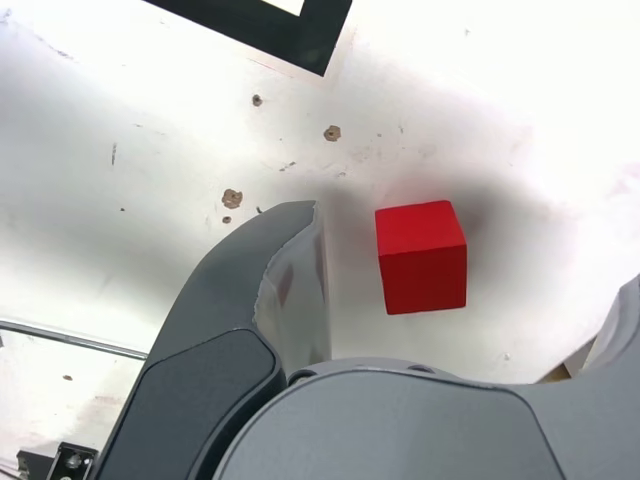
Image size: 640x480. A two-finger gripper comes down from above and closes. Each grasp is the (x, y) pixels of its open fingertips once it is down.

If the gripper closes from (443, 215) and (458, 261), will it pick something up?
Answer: No

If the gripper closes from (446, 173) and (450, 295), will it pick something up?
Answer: Yes

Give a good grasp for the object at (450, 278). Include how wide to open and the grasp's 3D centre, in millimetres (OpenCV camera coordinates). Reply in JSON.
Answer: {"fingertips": [[357, 252], [475, 238]], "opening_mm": 62, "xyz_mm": [52, 3, 207]}

